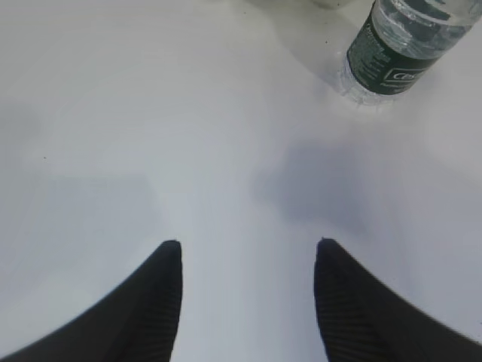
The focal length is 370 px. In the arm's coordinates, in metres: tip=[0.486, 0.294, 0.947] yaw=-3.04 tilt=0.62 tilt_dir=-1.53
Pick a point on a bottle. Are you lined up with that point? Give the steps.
Bottle: at (404, 37)
Spot straight below the gripper: (234, 264)
Error right in the picture: about 0.104 m
Error up in the picture: about 0.141 m
Picture right, in the arm's axes = (cos(yaw), sin(yaw)) = (cos(-3.04), sin(-3.04)) = (-0.995, -0.101)
Picture up, in the arm's axes = (-sin(yaw), cos(yaw)) = (0.101, -0.995)
Move = error right * picture right + error up * picture up = 0.104 * (-0.995, -0.101) + 0.141 * (0.101, -0.995) = (-0.089, -0.151) m
Goal = tip + move = (0.486, 0.294) + (-0.089, -0.151) = (0.397, 0.143) m
Length of the move = sqrt((-0.089)^2 + (-0.151)^2) = 0.175 m
Lined up (within 0.02 m)? 0.175 >= 0.02, so no
